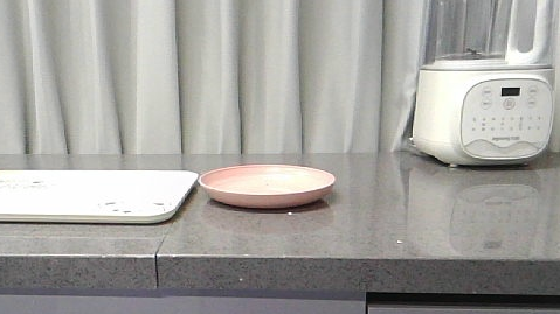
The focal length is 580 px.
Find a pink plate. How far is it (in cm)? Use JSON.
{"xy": [255, 180], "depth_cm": 92.8}
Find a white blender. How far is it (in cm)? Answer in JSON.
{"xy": [484, 96], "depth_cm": 95.6}
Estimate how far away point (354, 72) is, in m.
1.171
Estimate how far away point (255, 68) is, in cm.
120.0
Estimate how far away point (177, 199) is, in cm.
79.2
